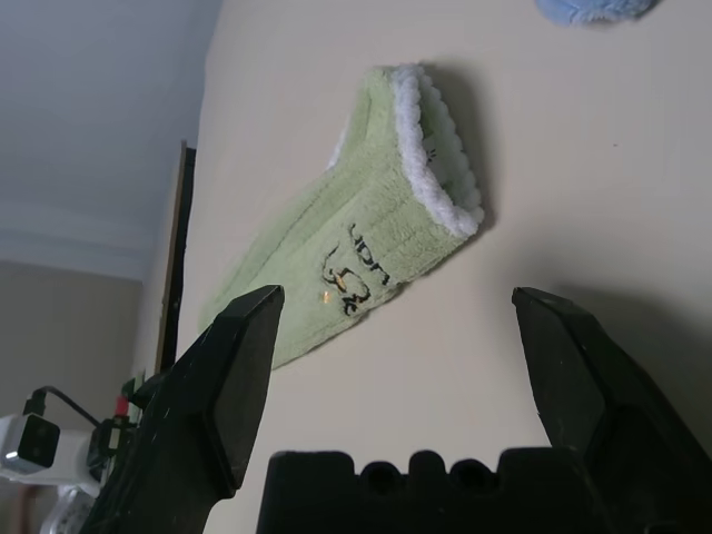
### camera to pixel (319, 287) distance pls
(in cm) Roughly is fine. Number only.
23

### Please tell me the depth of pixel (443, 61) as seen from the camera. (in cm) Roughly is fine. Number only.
21

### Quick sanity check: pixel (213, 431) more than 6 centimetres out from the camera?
Yes.

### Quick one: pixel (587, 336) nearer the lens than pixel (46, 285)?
Yes.

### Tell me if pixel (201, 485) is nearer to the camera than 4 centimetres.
No.

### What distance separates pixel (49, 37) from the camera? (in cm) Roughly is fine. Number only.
118

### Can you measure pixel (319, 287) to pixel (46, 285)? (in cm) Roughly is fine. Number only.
215

